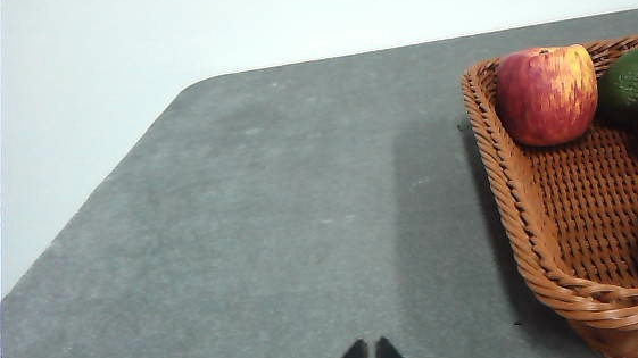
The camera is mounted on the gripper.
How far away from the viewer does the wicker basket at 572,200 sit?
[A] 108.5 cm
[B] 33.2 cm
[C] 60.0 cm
B
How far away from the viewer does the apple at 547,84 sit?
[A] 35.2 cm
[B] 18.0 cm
A
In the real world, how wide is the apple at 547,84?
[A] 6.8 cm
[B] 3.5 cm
A
